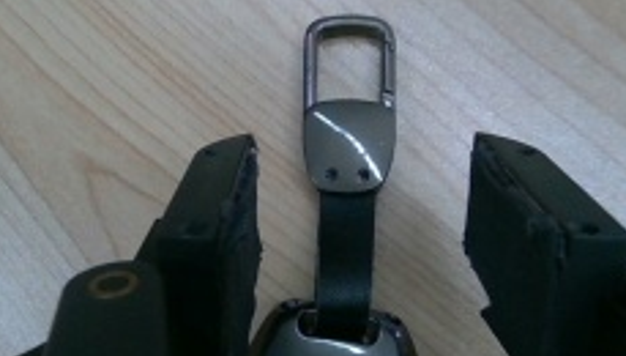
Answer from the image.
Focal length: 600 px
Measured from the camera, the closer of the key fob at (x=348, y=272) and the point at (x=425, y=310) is the key fob at (x=348, y=272).
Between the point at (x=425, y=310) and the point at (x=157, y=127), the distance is 7.5cm.
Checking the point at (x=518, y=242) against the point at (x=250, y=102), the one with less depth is the point at (x=518, y=242).
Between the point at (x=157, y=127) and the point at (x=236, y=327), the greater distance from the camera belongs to the point at (x=157, y=127).
